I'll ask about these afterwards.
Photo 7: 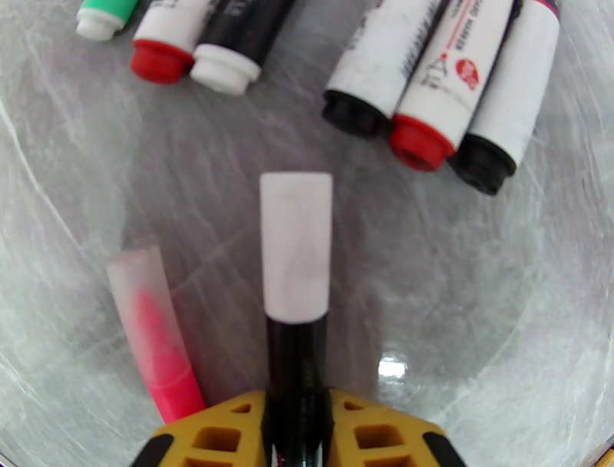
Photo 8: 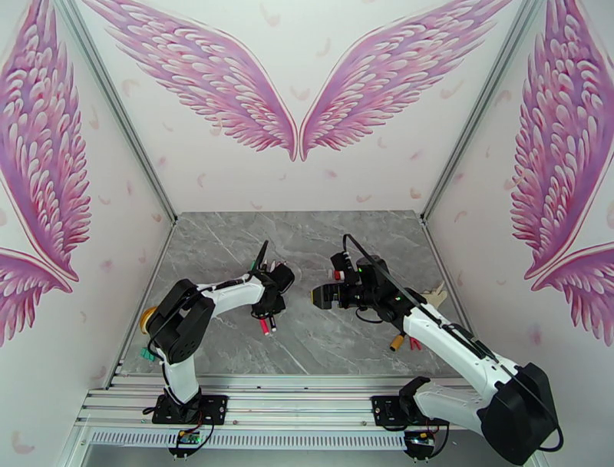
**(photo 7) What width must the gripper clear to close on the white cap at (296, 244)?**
approximately 14 millimetres

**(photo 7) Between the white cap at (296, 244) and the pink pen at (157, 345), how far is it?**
approximately 46 millimetres

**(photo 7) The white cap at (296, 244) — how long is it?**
approximately 32 millimetres

